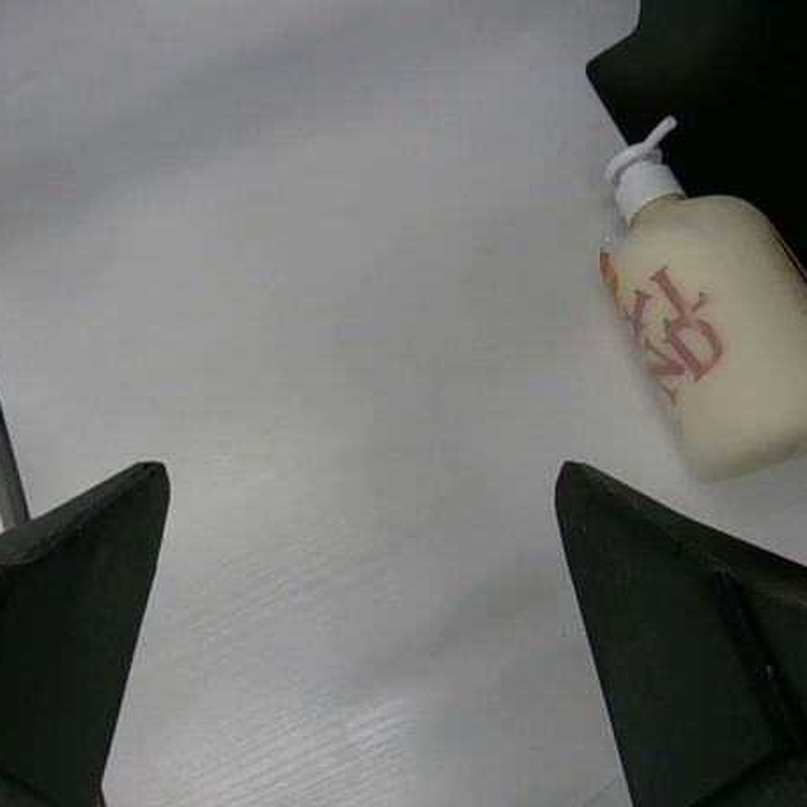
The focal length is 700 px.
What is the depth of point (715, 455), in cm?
29.9
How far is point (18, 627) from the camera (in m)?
0.088
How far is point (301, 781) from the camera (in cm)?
31.5
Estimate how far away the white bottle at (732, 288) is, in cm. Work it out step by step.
True size ≈ 7.3 cm
Edge pixels: (637, 346), (787, 256)
Size in pixels = √((787 − 637)² + (346 − 256)²) = 175 px
Distance from the camera = focal length × true size ÷ size in pixels = 700 × 7.3 ÷ 175 = 29.2 cm
